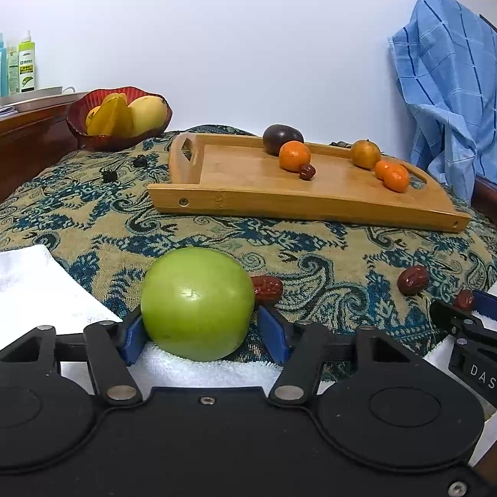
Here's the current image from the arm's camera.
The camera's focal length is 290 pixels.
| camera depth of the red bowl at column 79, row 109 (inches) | 20.4 |
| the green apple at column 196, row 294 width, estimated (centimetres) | 5.1 |
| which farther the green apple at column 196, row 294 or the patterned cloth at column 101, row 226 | patterned cloth |
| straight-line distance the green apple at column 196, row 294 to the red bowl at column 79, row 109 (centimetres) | 56.7 |
